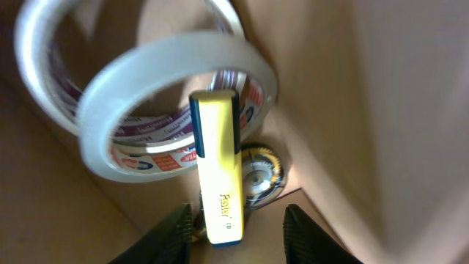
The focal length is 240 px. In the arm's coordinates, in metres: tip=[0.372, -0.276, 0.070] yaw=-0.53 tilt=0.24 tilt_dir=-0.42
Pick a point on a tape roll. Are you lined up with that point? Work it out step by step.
Tape roll: pixel (194, 53)
Spot straight below the gripper: (217, 165)
Gap right in the image: about -0.010 m
Gap up in the image: about 0.060 m
Image right, in the arm's axes = (cos(yaw), sin(yaw)) = (cos(-0.53), sin(-0.53)) = (0.863, -0.506)
Image up, in the arm's axes = (-sin(yaw), cos(yaw)) = (0.506, 0.863)
Move = gap right * image right + gap up * image up = -0.010 * (0.863, -0.506) + 0.060 * (0.506, 0.863) = (0.022, 0.057) m
Goal = tip + move = (0.372, -0.276) + (0.022, 0.057) = (0.394, -0.219) m
Distance to move = sqrt(0.022^2 + 0.057^2) = 0.061 m
Lined up (within 0.02 m)? 0.061 >= 0.02, so no
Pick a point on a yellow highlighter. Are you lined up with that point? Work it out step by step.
Yellow highlighter: pixel (214, 105)
Spot straight below the gripper: (217, 165)
Gap right in the image: about 0.000 m
Gap up in the image: about 0.034 m
Image right, in the arm's axes = (cos(yaw), sin(yaw)) = (cos(-0.53), sin(-0.53)) = (0.863, -0.506)
Image up, in the arm's axes = (-sin(yaw), cos(yaw)) = (0.506, 0.863)
Move = gap right * image right + gap up * image up = 0.000 * (0.863, -0.506) + 0.034 * (0.506, 0.863) = (0.017, 0.029) m
Goal = tip + move = (0.372, -0.276) + (0.017, 0.029) = (0.389, -0.247) m
Distance to move = sqrt(0.017^2 + 0.029^2) = 0.034 m
Lined up (within 0.02 m)? 0.034 >= 0.02, so no
